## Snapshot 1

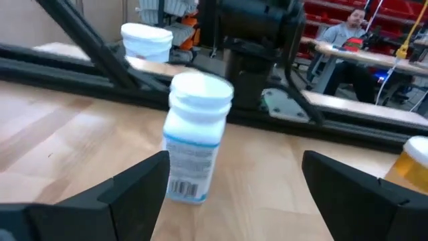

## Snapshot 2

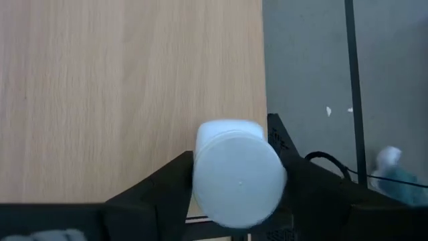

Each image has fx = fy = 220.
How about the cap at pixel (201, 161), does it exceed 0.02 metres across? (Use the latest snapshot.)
yes
